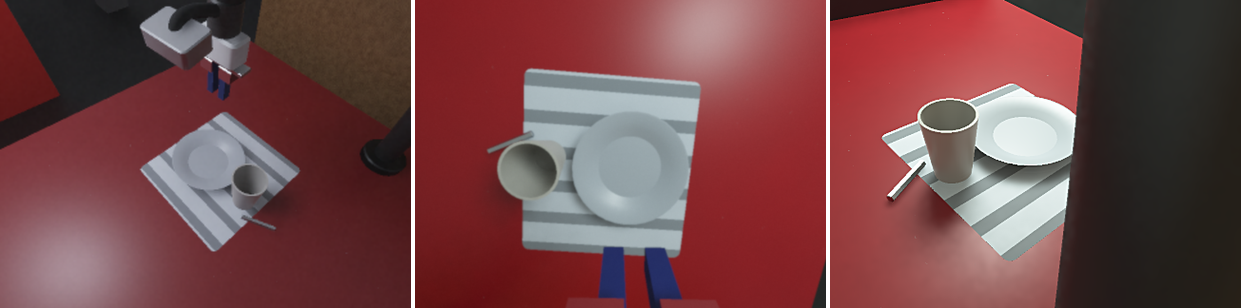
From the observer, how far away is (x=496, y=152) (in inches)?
12.85

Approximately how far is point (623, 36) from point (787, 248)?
40.2 centimetres

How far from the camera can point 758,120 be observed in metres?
0.33

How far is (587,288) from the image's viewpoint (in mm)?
371

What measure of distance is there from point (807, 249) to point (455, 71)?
58.0cm

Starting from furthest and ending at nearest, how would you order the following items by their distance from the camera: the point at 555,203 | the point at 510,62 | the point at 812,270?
1. the point at 812,270
2. the point at 555,203
3. the point at 510,62

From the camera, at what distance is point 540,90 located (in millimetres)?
313

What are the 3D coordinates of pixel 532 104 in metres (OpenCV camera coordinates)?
(-0.122, -0.069, 0.316)

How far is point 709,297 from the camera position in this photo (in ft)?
1.25

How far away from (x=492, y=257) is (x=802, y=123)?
50.0cm

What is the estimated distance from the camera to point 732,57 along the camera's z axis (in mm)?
315

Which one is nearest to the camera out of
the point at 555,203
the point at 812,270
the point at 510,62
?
the point at 510,62

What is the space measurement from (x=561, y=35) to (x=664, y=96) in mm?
160

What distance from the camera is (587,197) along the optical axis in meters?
0.33

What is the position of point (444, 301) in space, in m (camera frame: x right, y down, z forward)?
(-0.278, 0.233, 0.366)

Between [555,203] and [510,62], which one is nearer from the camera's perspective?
[510,62]

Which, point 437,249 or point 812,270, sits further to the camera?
point 812,270

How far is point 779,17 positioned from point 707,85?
0.415 feet

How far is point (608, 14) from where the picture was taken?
0.982 feet

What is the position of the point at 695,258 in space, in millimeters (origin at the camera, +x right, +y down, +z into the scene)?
(116, 164, 368)

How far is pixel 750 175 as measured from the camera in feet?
1.14

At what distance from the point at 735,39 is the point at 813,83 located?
12.8cm
